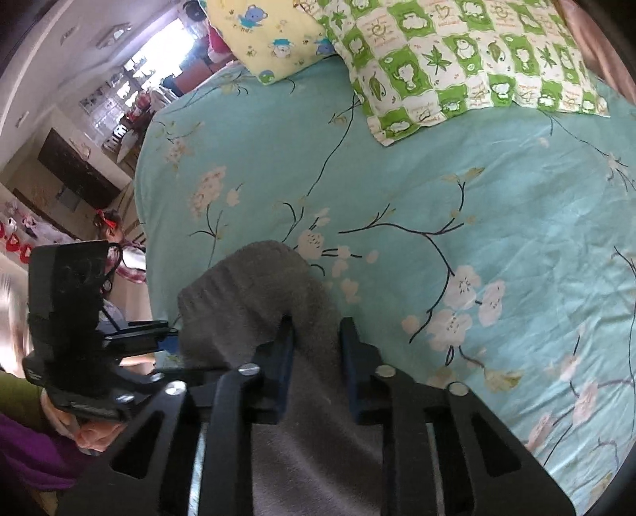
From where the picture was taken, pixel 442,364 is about 117 mm away.
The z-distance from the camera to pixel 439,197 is 159 mm.
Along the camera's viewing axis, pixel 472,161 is 156 mm out.
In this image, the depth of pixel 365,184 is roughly 189 mm.
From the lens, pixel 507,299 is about 113 mm away.
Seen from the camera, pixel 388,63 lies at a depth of 162 mm.
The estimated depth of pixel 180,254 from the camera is 244 mm.
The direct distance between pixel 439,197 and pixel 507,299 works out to 87 mm.
